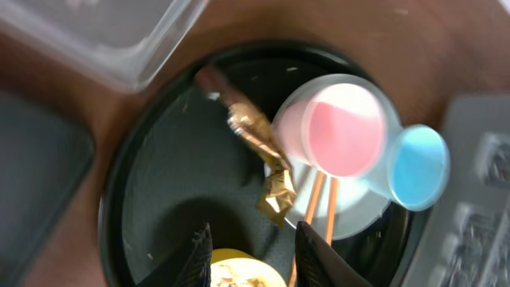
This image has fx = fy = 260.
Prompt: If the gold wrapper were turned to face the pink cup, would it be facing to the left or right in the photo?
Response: right

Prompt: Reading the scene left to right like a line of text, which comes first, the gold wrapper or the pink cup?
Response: the gold wrapper

